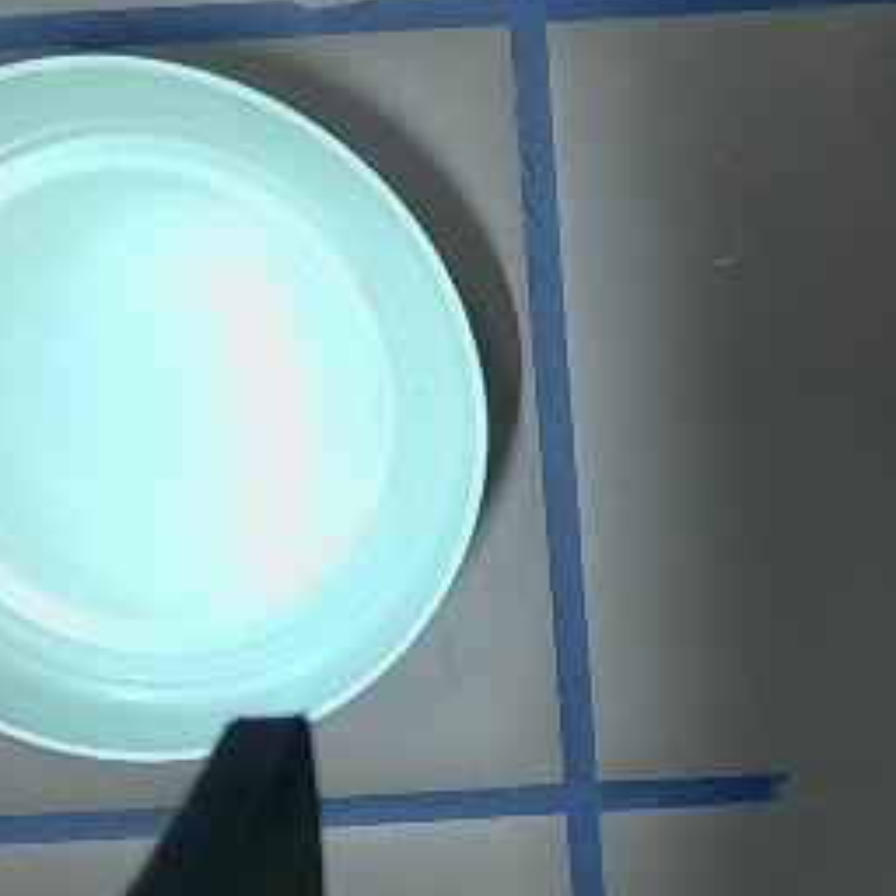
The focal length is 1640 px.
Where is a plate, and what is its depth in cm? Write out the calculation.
Location: (124, 404)
Endpoints: (122, 57), (122, 757)
Apparent size = 757 - 57 = 700 px
Real size: about 20.0 cm
Depth = focal length * real size / apparent size = 1640 * 20.0 / 700 = 46.9 cm
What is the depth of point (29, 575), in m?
0.476
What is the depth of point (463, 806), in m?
0.503
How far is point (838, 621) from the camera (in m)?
0.490
